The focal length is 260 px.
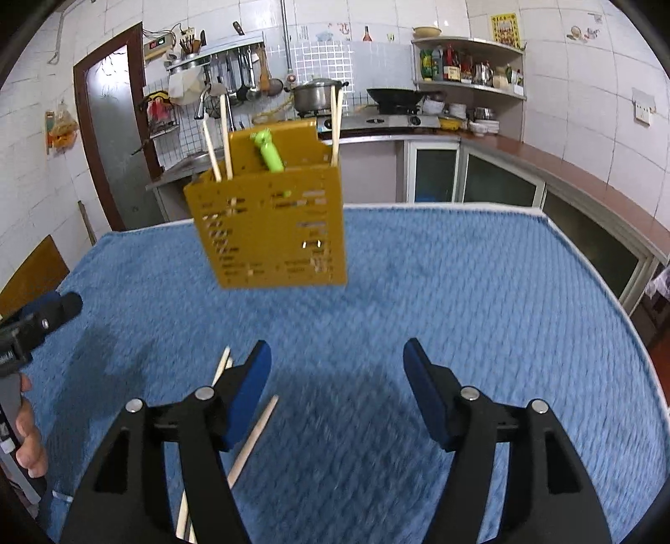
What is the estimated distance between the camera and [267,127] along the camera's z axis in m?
0.242

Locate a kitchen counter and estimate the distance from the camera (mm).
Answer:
(544, 167), 676 mm

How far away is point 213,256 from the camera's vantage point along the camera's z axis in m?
0.258

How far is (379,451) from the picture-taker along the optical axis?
14.3cm

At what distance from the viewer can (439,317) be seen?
0.231 meters

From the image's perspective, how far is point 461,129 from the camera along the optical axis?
4.139ft

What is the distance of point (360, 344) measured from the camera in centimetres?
21.7

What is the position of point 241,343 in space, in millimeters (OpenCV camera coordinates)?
(-88, 64, 224)

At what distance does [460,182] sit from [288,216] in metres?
1.252

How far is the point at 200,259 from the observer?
13.46 inches

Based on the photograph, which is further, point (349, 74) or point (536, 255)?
point (349, 74)

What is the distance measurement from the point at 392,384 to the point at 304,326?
9.9 centimetres

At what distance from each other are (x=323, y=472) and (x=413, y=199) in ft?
4.216

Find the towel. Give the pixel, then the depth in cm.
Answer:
(460, 293), 25.3 cm

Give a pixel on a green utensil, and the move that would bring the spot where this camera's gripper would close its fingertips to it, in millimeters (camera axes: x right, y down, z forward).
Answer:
[268,152], offset (-72, -164, 113)

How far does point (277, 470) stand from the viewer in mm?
135

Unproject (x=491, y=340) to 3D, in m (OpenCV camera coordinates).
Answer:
(0.144, 0.061, 0.202)

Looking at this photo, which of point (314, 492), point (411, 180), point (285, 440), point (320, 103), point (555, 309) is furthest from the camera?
point (411, 180)

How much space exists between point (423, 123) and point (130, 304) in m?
1.310

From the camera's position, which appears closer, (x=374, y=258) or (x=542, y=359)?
(x=542, y=359)
